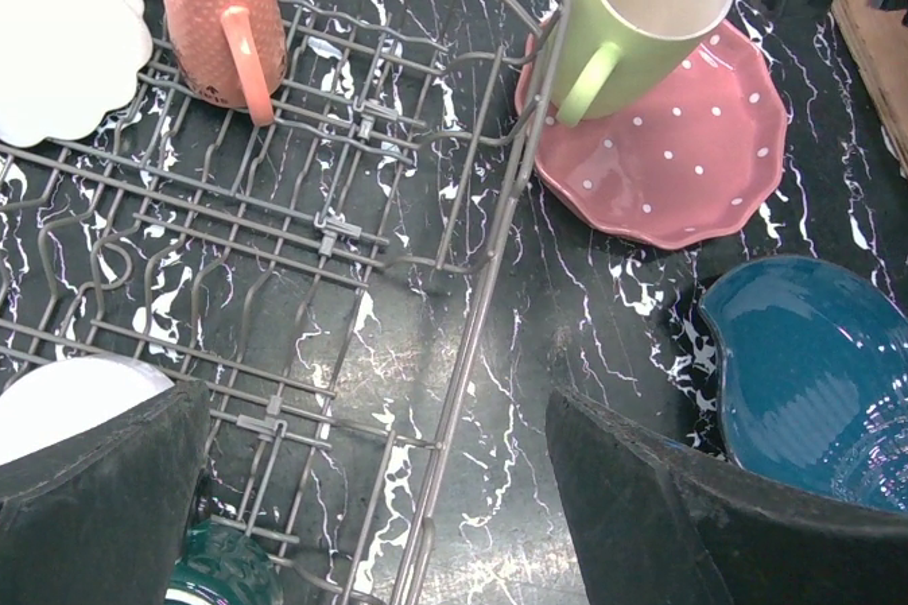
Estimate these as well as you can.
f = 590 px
### If I flick the white bowl at column 72, row 394 sideways toward whichever left-or-right border of the image is closest, does it go right or left?
left

### If you stood in front of the camera, facing it, which way, right or left, would you turn your head to look straight at the white bowl at column 72, row 394?
right

### After mirroring the image left-to-right, is the yellow-green mug on the right or left side?
left

